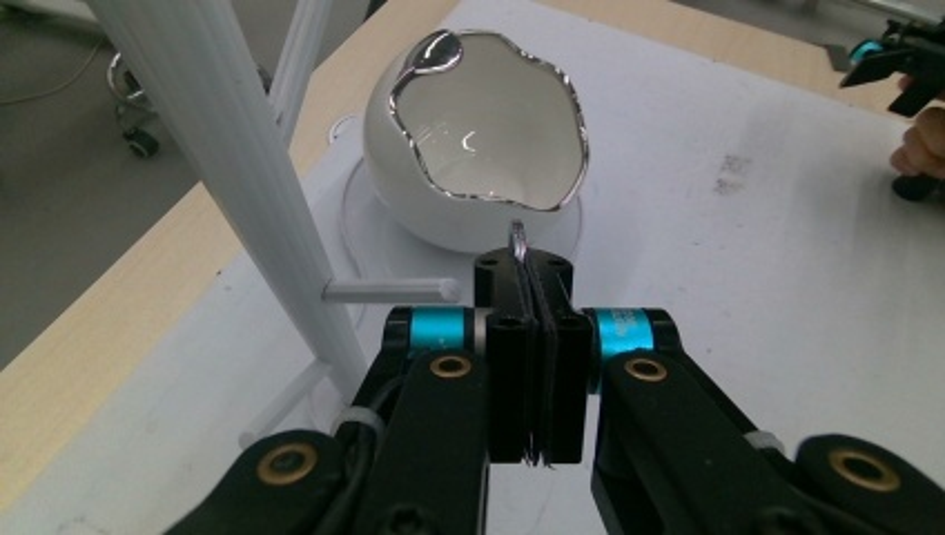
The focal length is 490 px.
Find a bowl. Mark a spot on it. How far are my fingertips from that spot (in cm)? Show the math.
Where the fingertips would meet: pixel (513, 299), depth ≈ 11.4 cm
Bowl: pixel (473, 121), depth ≈ 31.5 cm
Ahead = object depth − fingertip depth = 31.5 − 11.4 = 20.1 cm
Right of the fingertips ≈ -0.9 cm
Down from the fingertips ≈ -10.3 cm
Straight-line distance = √(ahead² + right² + down²) = √(20.1² + (-0.9)² + (-10.3)²) = 22.6 cm
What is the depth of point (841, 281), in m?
0.342
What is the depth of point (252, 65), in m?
0.094
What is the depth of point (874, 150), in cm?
41.5
